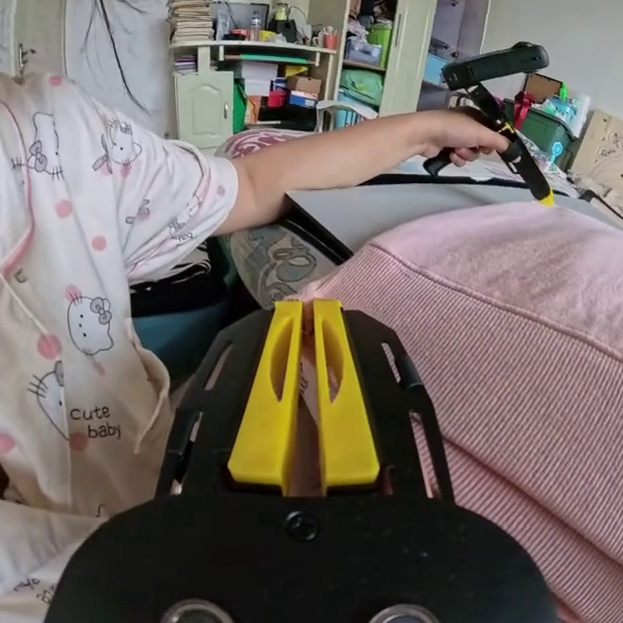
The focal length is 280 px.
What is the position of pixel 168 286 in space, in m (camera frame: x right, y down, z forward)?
(-0.297, -0.051, 0.540)

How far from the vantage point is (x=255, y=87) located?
2436mm

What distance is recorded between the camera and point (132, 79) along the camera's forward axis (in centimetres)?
215.2

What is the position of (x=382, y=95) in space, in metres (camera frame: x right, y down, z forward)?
(0.841, -2.497, 2.656)

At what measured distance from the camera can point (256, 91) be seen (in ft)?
8.105

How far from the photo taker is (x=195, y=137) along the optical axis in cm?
227.9

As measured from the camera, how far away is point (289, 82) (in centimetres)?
248.4

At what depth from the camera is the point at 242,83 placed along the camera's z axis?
2346mm

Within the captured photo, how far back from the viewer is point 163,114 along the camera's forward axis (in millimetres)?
2594

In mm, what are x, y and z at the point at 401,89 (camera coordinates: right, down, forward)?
(1094, -2637, 2657)

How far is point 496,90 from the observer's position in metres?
2.292

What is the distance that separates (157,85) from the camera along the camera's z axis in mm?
2325
